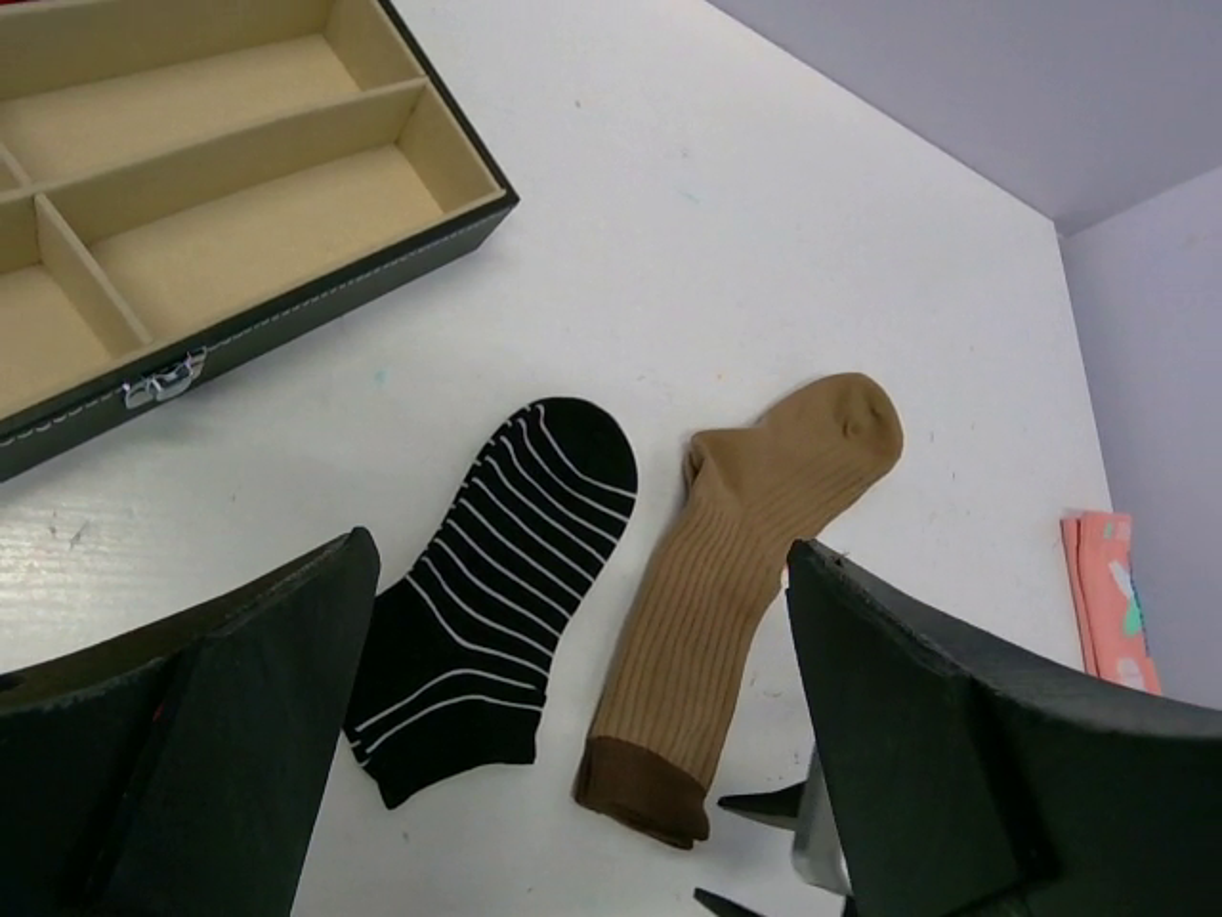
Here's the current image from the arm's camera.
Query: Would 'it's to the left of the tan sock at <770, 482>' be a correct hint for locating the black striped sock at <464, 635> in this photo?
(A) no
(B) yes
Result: B
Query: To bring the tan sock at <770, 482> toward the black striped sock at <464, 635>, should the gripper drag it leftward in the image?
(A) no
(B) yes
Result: B
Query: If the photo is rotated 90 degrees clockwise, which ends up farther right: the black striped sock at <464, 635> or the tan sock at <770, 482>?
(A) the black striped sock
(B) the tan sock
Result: B
